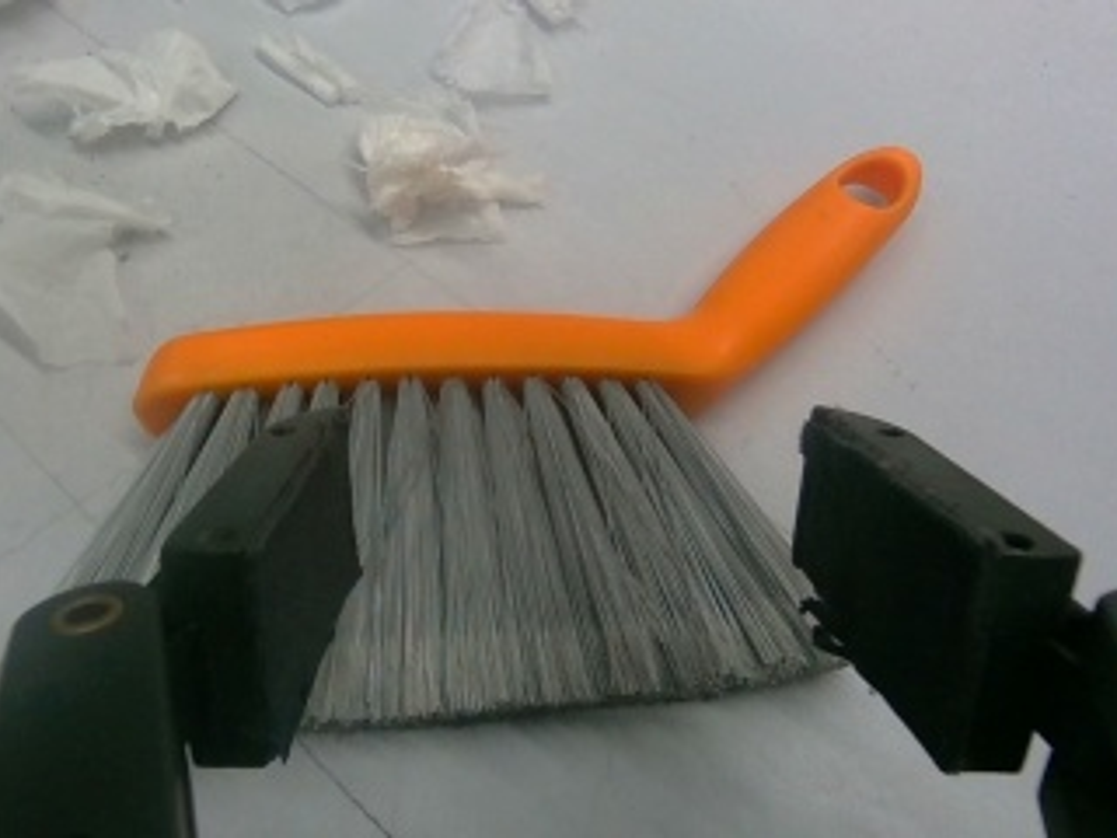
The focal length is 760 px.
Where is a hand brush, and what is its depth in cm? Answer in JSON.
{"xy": [584, 581], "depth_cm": 13.3}
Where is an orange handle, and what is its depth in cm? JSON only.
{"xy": [696, 350], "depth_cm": 15.8}
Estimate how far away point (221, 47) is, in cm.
23.2
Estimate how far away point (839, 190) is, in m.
0.194
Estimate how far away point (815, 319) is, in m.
0.191
